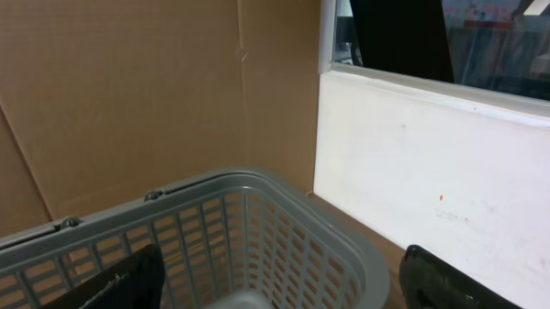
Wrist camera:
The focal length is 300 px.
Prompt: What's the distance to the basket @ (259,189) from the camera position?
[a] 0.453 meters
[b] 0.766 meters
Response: [a]

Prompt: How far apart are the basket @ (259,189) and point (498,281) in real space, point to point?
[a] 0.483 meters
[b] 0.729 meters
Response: [a]

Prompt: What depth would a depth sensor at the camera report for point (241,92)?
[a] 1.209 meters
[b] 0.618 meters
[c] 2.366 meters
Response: [b]

